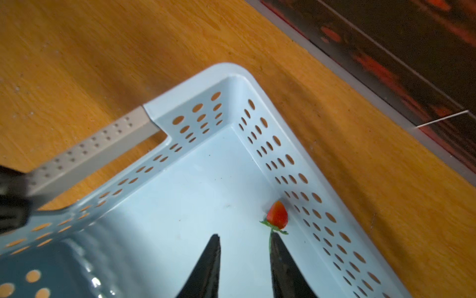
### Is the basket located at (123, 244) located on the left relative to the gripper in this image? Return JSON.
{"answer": true}

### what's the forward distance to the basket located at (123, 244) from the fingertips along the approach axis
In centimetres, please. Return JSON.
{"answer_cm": 4.8}

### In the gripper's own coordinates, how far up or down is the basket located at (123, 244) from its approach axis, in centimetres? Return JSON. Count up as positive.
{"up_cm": -7.1}

